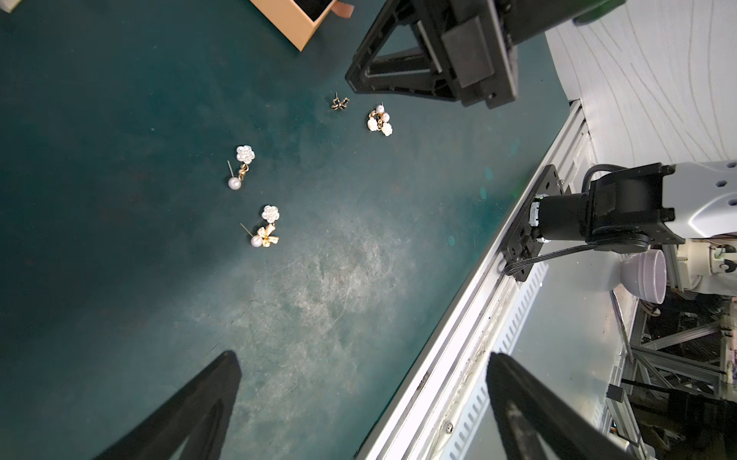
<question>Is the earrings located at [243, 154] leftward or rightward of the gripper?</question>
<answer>left</answer>
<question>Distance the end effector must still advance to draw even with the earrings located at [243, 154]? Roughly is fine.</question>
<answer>5 in</answer>
